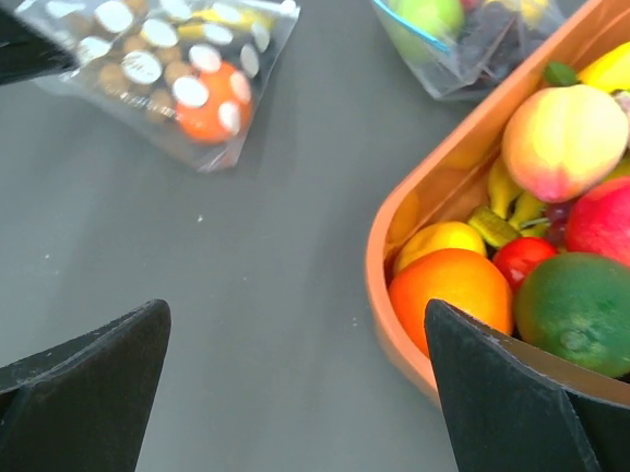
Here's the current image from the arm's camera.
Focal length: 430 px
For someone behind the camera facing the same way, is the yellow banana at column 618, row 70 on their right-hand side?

yes

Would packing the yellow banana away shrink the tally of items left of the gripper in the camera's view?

no

